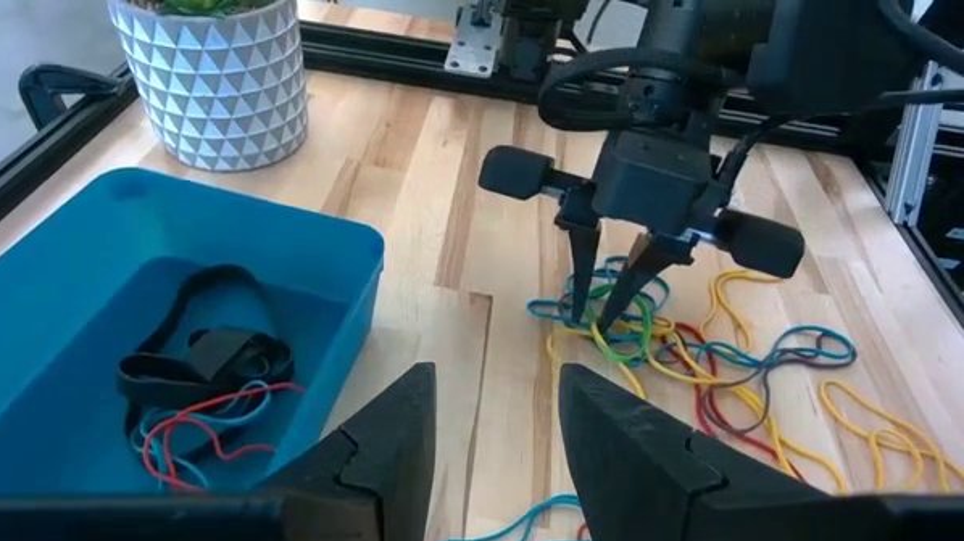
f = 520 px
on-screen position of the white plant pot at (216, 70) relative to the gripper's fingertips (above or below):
Above.
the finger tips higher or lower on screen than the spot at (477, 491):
Higher.
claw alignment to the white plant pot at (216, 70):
7.0 inches to the left; 3.2 inches up.
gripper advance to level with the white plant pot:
11.9 inches.
